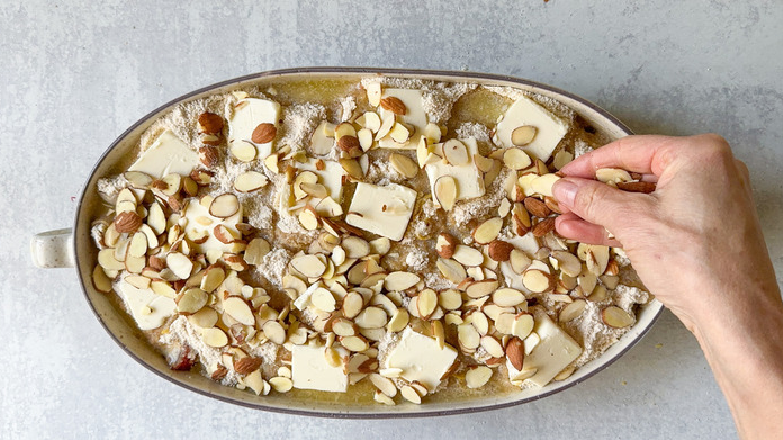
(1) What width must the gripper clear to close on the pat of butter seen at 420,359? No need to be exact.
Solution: Around 37 millimeters
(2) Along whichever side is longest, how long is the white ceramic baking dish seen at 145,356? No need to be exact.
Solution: Around 372 millimeters
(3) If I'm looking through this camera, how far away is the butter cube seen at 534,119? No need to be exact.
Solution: Around 409 millimeters
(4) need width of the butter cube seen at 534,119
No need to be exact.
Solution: Around 37 millimeters
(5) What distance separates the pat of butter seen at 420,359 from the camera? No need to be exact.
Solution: Around 422 millimeters
